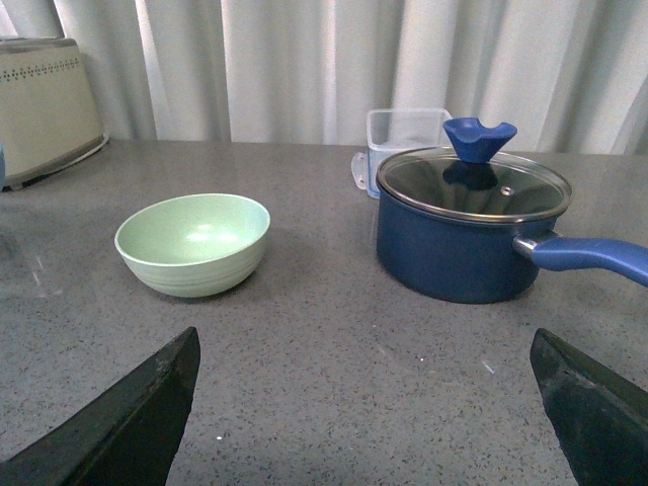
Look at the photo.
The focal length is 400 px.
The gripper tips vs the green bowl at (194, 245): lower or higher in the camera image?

lower

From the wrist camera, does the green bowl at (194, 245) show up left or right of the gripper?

left

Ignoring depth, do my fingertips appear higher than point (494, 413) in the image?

yes

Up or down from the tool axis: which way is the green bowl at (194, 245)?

down

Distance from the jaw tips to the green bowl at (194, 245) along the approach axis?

28.8 centimeters

